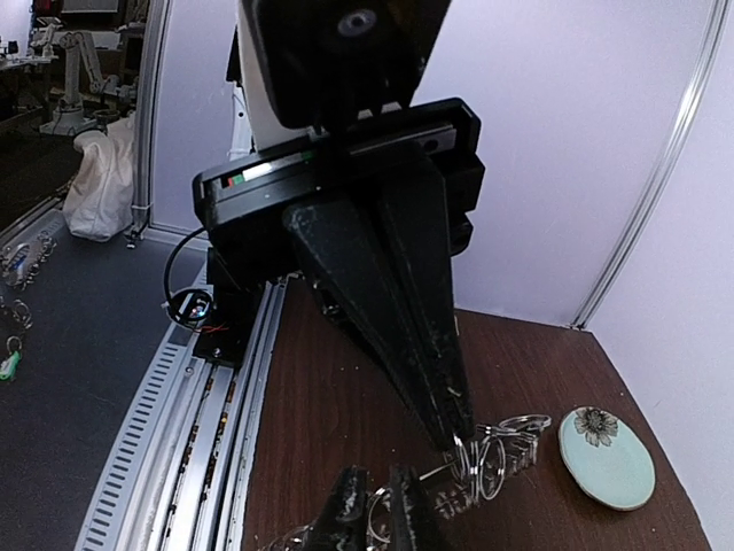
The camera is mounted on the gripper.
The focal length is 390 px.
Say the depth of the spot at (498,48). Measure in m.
0.56
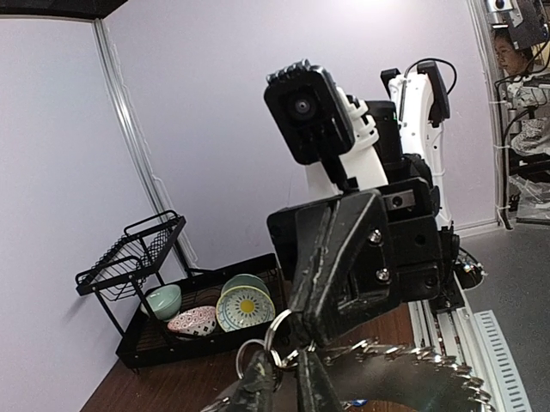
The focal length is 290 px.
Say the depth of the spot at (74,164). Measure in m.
0.62
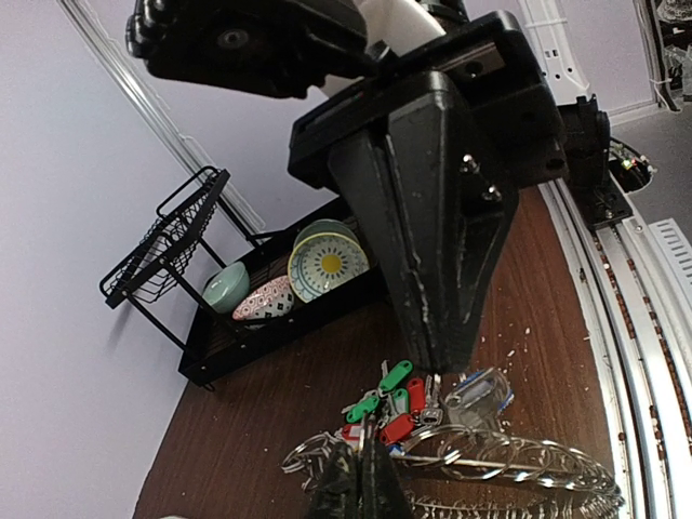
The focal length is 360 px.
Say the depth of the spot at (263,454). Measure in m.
0.44
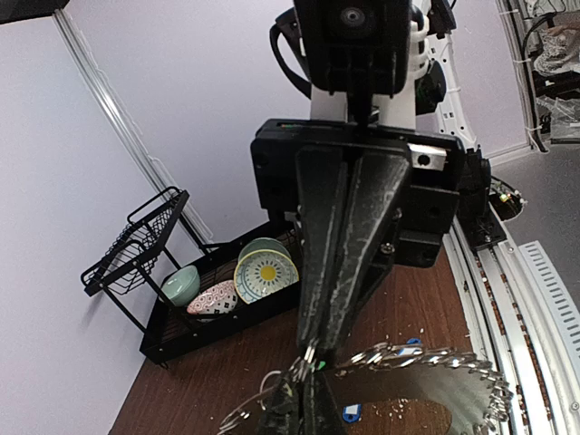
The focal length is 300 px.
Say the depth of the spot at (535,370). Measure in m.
0.26
